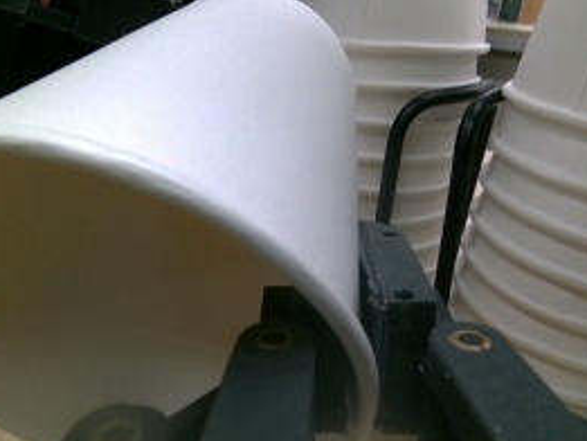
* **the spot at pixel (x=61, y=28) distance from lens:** 17.9 centimeters
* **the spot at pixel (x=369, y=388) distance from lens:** 6.8 centimeters
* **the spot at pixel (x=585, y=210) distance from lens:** 13.6 centimeters
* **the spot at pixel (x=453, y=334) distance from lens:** 6.7 centimeters
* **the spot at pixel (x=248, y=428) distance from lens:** 5.1 centimeters
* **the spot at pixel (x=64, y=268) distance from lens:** 10.1 centimeters
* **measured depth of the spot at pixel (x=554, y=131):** 14.1 centimeters
